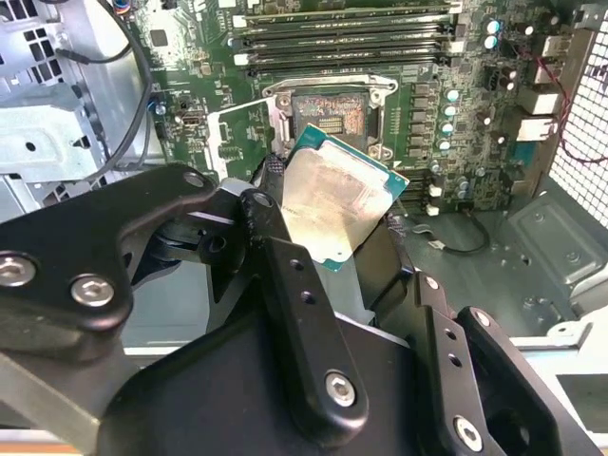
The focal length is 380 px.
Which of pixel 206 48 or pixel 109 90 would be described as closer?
pixel 206 48

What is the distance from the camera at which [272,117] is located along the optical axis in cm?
29.1

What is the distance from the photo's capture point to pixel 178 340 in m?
0.242

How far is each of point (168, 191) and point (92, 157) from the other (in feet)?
0.579

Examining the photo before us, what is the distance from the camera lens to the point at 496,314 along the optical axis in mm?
252

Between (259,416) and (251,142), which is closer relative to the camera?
(259,416)

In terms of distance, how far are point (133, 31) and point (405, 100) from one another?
205mm

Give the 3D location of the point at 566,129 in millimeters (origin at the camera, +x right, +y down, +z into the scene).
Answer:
(185, -68, 260)

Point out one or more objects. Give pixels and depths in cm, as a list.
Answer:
- flat silvery square cpu [338, 204]: 14.3 cm

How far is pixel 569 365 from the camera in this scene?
0.778 feet

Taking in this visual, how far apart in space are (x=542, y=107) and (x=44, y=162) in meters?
0.337

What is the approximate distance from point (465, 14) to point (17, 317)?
293 millimetres

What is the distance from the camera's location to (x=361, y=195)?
141 mm

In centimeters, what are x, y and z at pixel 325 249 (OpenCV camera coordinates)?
(1.0, 0.9, 15.5)

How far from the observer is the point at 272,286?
0.261ft

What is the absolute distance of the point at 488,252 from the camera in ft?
0.997

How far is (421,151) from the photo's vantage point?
31.3 centimetres

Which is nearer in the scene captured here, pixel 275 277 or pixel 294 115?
pixel 275 277
